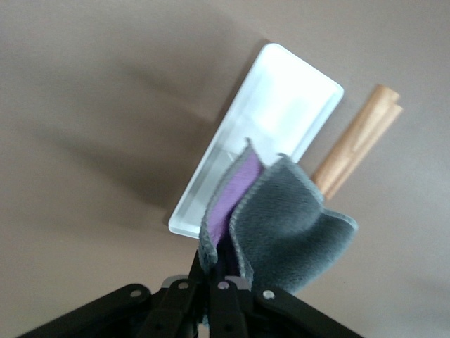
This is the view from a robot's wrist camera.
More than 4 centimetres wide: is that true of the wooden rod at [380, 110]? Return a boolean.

false

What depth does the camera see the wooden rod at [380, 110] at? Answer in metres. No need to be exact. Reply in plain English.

Relative to the camera, the wooden rod at [380, 110] sits at a depth of 0.17 metres.

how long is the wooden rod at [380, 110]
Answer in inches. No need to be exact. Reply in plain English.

At full length, the wooden rod at [380, 110] measures close to 3 inches.

